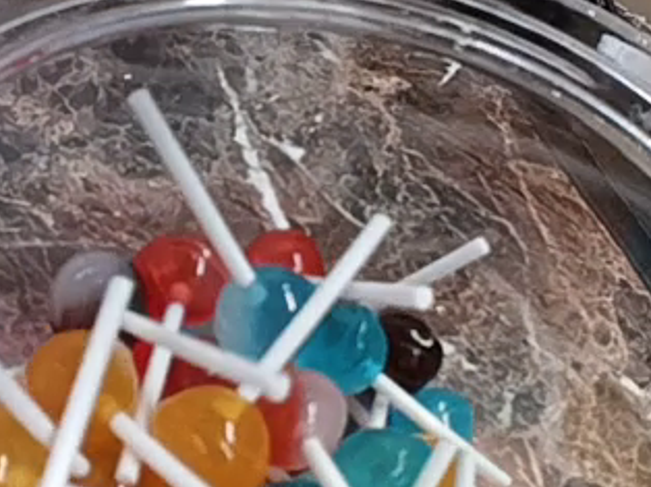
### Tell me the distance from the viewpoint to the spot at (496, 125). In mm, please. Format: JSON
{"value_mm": 258}

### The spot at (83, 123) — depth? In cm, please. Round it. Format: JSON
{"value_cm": 20}

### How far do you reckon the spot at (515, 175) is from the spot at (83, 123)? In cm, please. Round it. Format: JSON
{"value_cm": 14}

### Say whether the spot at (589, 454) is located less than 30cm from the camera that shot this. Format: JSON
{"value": true}

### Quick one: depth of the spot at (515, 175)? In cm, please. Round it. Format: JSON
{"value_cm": 24}

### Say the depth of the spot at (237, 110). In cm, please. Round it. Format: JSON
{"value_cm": 22}

